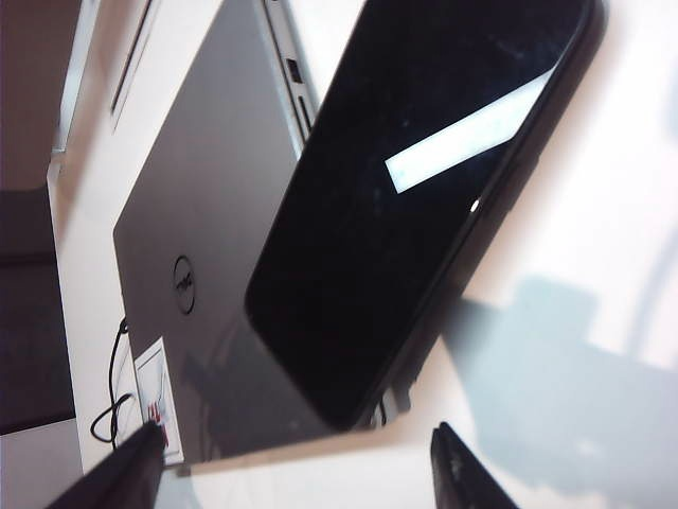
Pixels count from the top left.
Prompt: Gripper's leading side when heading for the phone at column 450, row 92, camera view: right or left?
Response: right

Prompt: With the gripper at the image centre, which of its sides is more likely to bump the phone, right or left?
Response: right

